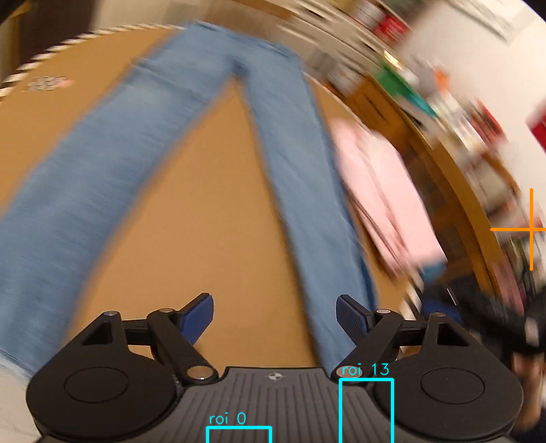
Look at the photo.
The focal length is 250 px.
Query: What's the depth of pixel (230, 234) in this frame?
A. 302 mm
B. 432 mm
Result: A.
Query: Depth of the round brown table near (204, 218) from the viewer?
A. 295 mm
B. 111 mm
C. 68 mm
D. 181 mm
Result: A.
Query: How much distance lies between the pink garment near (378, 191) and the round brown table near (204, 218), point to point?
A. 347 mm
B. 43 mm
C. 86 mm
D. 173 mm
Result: A.
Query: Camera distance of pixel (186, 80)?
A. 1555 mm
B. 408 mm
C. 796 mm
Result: B.
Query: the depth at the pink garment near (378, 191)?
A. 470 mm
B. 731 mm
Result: A.
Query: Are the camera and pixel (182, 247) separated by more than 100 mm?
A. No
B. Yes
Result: B.
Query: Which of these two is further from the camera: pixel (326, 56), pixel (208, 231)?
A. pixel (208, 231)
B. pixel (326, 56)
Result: B.
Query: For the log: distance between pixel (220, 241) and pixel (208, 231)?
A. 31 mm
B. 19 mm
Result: B.
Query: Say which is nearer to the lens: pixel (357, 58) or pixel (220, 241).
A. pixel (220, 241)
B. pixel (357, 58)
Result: A.
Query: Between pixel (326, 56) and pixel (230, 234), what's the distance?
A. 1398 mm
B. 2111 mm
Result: A.
